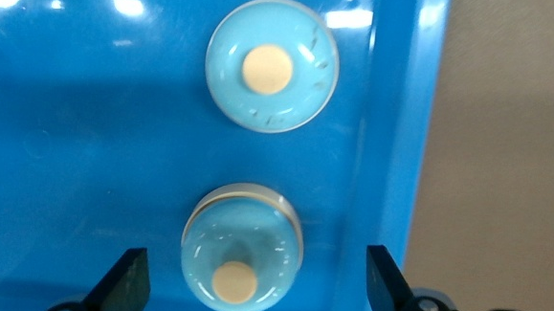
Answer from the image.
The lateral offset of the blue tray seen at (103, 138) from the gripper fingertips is 3 inches left.
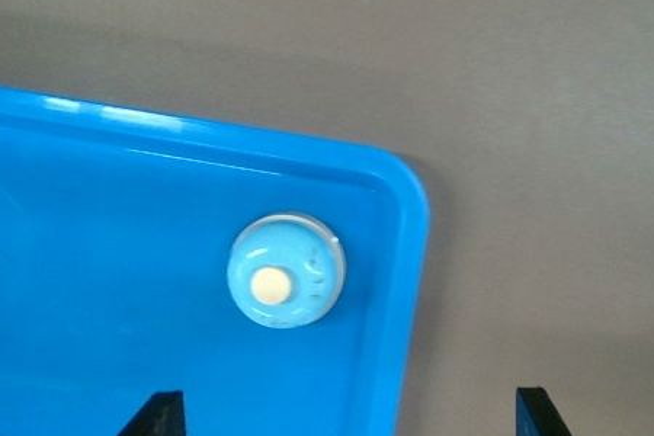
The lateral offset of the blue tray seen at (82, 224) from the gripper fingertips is 7 inches left.
